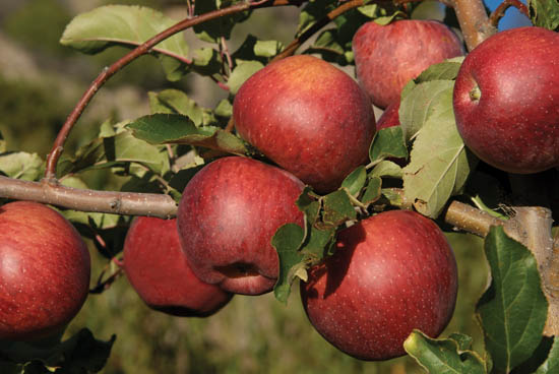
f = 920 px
gripper aperture needed for the apple @ (382, 286)? 80 mm
